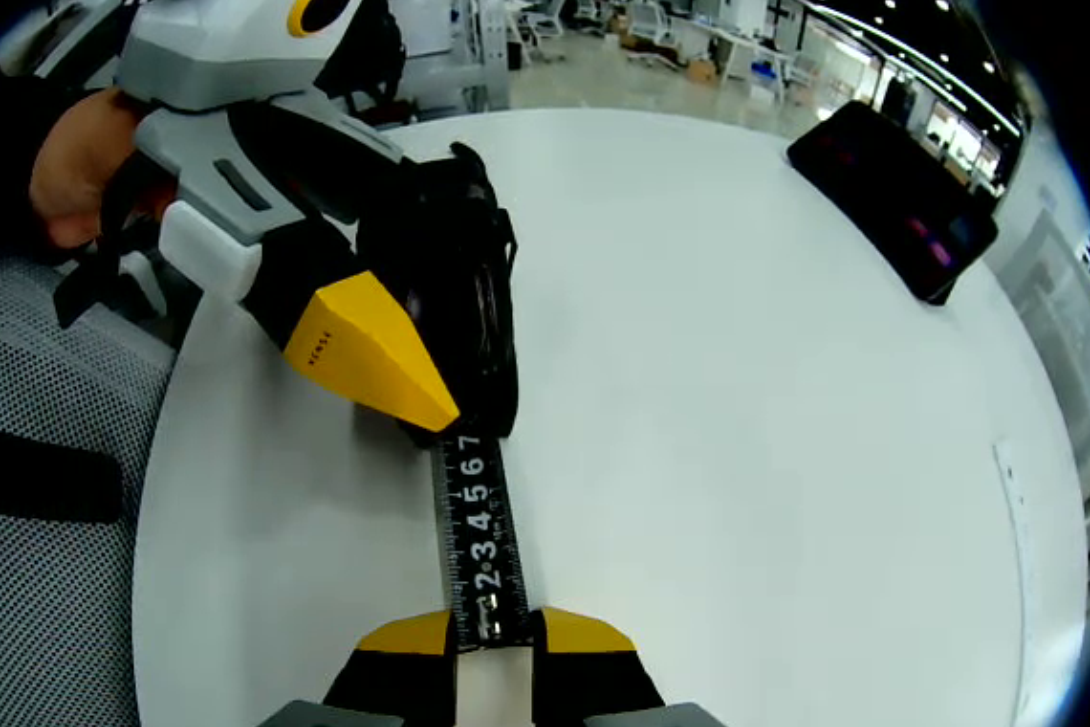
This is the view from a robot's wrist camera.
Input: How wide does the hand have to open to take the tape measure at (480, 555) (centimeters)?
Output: 2.2 centimeters
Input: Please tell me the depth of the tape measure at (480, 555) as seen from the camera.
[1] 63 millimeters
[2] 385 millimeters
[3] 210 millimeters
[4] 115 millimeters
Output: [4] 115 millimeters
